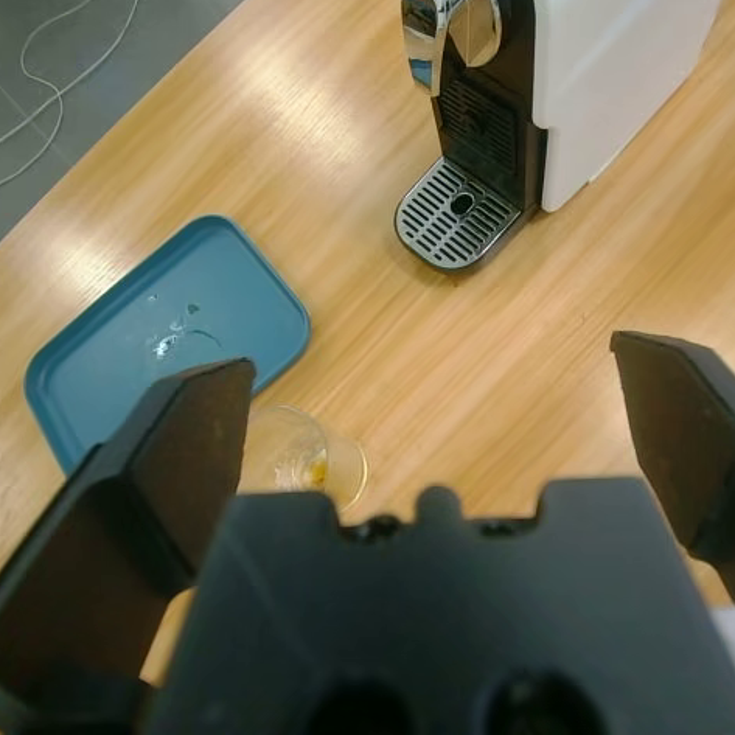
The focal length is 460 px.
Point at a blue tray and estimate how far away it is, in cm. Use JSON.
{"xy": [204, 300], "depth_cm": 40.2}
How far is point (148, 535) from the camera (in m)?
0.078
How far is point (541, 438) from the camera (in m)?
0.333
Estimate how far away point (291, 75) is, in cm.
44.3
